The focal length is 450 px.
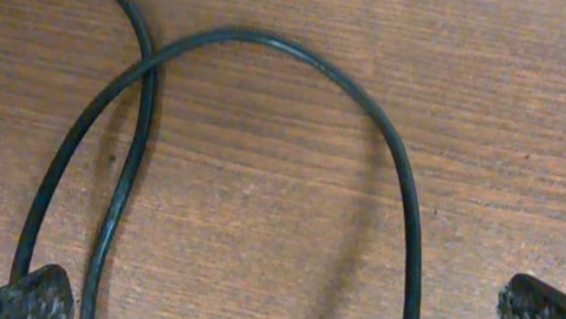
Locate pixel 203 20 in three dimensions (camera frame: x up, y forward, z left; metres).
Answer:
(0.066, 0.210, 0.037)

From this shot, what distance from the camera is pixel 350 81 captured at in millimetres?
197

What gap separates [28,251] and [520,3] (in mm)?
244

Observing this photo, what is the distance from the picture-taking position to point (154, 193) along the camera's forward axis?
0.197m

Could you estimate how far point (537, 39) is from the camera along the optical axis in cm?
19.7

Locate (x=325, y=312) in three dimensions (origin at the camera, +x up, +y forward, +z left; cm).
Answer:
(-6.1, 18.4, -1.7)

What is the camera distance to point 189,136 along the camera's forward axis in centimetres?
20.1

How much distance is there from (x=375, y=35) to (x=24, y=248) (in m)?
0.178

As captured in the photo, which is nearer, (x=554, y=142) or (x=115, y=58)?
(x=554, y=142)

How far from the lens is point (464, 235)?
18.5cm

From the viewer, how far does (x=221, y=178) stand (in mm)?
196

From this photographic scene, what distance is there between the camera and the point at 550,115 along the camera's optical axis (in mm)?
190

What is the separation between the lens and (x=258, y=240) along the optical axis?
0.191 metres

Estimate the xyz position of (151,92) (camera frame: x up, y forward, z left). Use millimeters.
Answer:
(30, 203, 59)

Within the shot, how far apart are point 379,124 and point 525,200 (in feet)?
0.224

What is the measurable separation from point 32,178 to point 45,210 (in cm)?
1.6

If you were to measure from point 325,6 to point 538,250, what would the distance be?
14.0 cm

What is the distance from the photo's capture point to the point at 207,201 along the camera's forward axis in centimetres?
19.5

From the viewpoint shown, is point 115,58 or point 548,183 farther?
point 115,58

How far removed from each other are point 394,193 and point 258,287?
69mm
